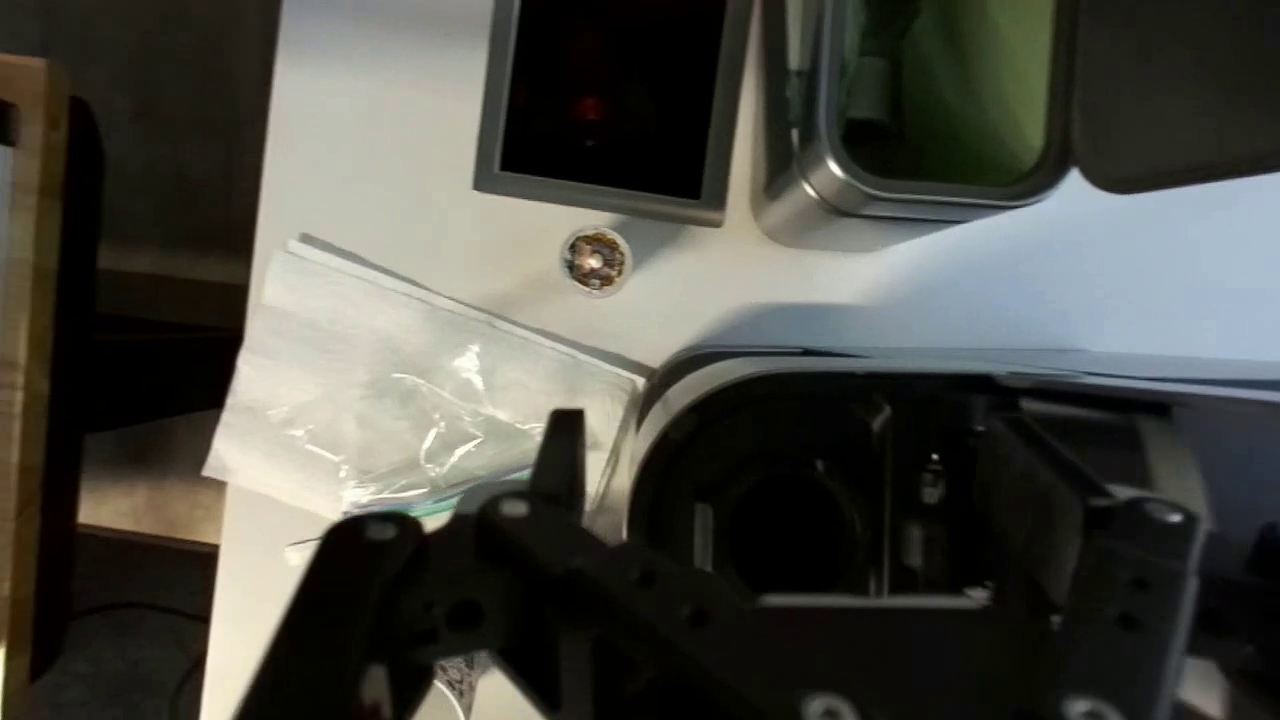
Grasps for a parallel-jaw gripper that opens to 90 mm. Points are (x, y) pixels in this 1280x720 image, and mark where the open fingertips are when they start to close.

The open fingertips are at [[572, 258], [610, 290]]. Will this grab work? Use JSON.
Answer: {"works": false, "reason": "too_narrow"}

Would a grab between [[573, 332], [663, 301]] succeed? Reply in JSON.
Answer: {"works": false, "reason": "slips"}

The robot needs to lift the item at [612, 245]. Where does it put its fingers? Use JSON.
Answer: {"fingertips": [[553, 284], [641, 247]]}

